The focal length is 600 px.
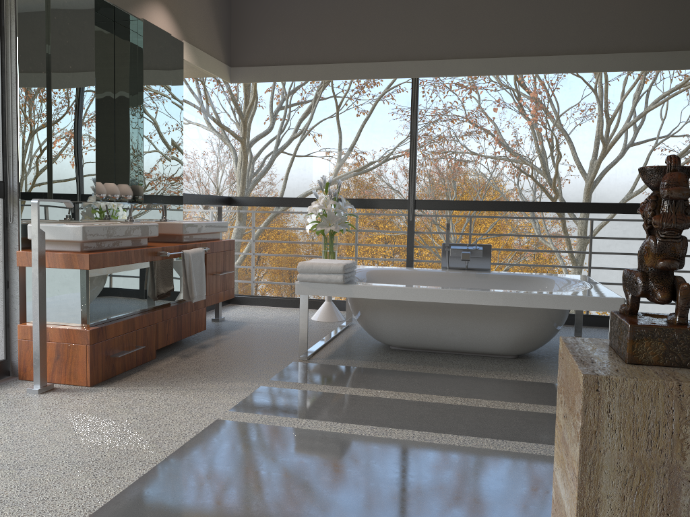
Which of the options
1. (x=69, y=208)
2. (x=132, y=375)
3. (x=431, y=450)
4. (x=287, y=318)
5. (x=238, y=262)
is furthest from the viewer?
(x=238, y=262)

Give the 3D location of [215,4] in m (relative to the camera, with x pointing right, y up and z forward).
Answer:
(-1.18, 2.27, 5.47)

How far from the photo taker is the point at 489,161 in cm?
704

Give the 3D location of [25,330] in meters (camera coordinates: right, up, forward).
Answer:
(-1.73, -0.42, 3.23)

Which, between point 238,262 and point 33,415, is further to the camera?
point 238,262

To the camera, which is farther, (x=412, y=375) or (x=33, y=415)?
(x=412, y=375)

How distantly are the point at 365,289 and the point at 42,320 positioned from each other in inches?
71.0

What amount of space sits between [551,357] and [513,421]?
1401mm

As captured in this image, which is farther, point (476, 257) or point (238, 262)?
point (238, 262)

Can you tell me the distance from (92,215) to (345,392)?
79.5 inches

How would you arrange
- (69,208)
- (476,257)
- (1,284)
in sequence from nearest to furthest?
(69,208), (476,257), (1,284)

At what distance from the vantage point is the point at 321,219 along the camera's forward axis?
5093 millimetres

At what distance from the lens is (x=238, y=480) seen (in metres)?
2.11

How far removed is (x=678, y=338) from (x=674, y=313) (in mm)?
62

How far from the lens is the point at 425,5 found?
5.36m

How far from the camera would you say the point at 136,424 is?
2.64 meters

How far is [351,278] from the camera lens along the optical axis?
3.88 meters

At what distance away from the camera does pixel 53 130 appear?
3.45m

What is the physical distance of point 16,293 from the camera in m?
3.29

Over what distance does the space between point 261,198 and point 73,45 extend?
2519mm

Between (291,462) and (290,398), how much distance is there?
777mm

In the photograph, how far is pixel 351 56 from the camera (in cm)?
555

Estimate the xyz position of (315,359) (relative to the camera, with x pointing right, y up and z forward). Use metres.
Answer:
(-0.19, -0.69, 3.87)
